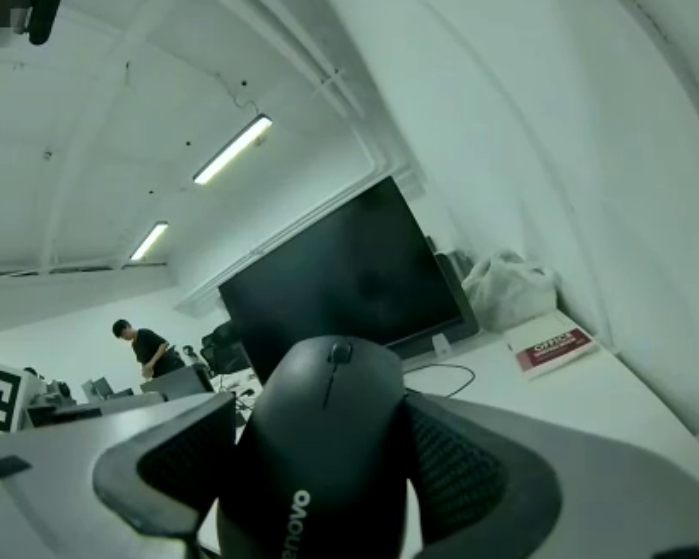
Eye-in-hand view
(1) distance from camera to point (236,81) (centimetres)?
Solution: Around 213.6 cm
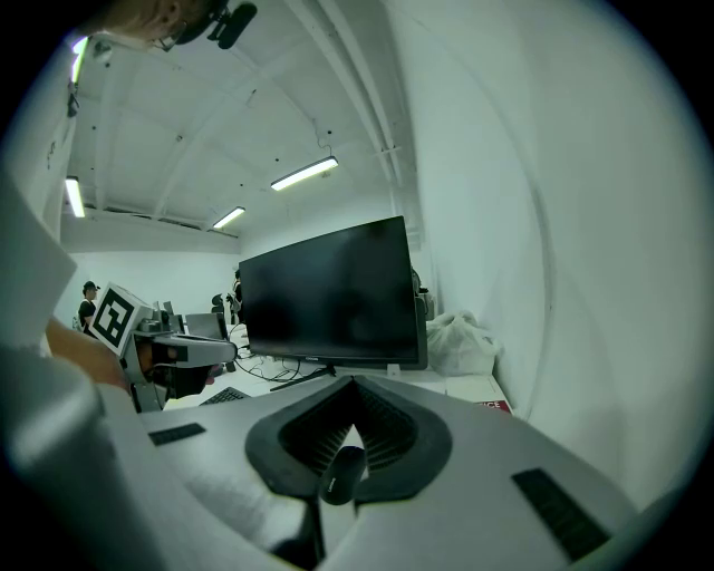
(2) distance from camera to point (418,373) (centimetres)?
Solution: Around 50.2 cm
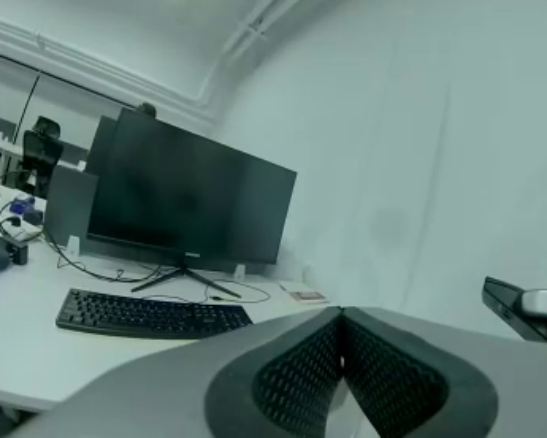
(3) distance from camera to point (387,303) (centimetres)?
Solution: Around 73.2 cm
